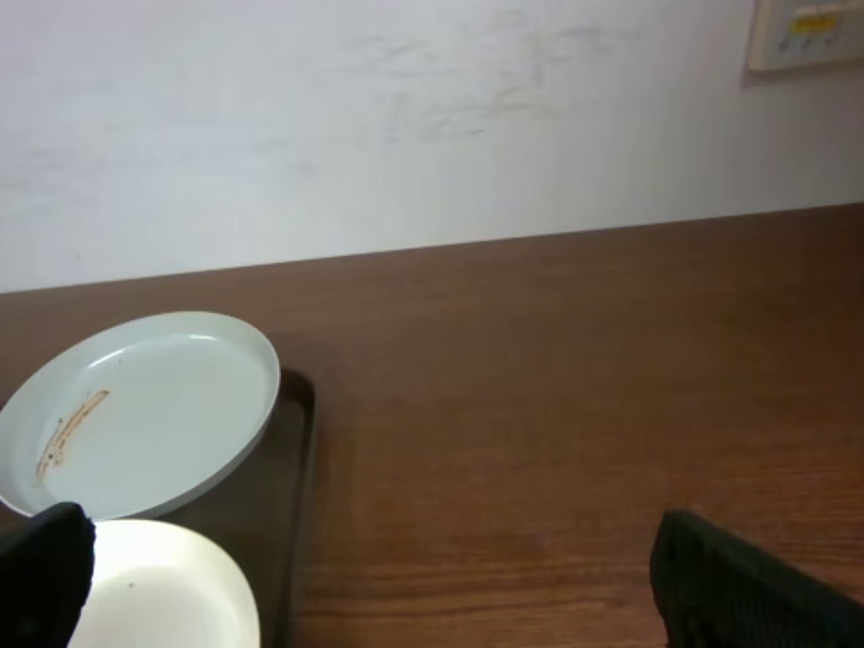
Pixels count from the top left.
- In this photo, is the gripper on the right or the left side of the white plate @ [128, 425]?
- right
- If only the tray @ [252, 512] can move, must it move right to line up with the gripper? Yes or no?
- yes
